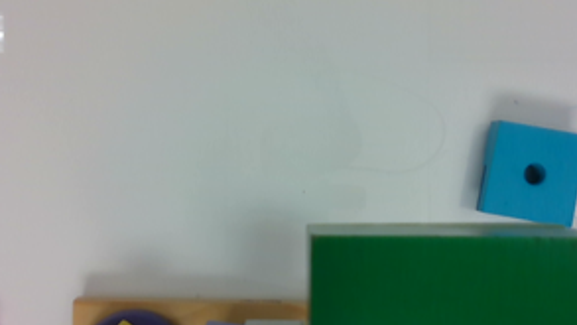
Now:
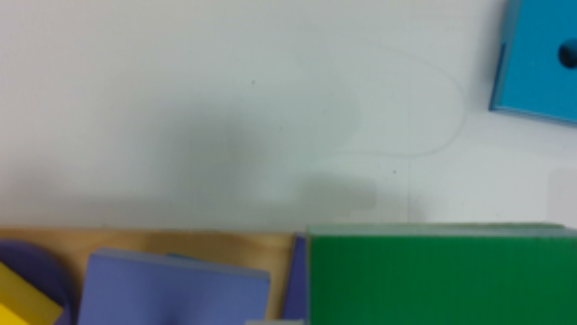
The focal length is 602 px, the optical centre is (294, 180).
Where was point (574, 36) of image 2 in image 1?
[536, 161]
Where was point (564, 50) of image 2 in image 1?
[528, 171]
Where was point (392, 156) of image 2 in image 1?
hidden
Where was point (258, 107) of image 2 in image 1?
[308, 210]
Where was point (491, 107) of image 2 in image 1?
[477, 207]
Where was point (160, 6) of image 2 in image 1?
[238, 141]
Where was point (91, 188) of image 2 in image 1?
[189, 269]
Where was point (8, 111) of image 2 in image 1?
[132, 216]
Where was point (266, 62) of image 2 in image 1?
[313, 177]
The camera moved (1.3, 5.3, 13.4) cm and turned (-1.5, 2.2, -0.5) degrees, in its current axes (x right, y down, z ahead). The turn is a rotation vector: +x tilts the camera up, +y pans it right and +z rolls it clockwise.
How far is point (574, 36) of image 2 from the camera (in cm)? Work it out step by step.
Match in image 1: (536, 161)
Lens distortion: small
With the camera's turn undone = (536, 161) rotated by (1.5, -2.2, 0.5) degrees = (510, 148)
Disparity in y = 148 - 36 = 112 px
Pixels from centre = 148 - 180 = -32 px
Depth = (focal length * move down - pixels from centre * move ahead) / disparity = (602 * 5.3 - (-32) * 13.4) / 112 = (3190.6 - (-428.8)) / 112 = 3619.4 / 112 = 32.3 cm
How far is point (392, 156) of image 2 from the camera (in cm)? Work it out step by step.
Match in image 1: hidden, so can't triangulate
Estimated depth ~ 35.1 cm
